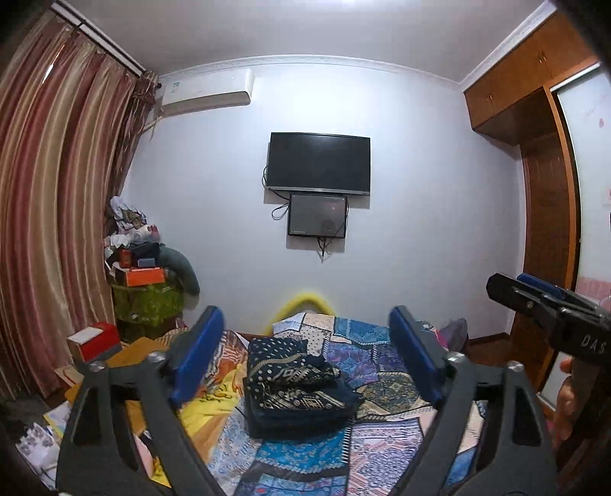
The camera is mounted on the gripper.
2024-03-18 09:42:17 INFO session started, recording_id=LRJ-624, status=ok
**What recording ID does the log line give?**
LRJ-624

**Guess how far the bed located at [382, 439] is from the lens. I need it in m.**
approx. 0.38 m

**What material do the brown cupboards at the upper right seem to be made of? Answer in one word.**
Wood

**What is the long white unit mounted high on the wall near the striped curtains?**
It is an air conditioner.

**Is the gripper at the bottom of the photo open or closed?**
The gripper is open.

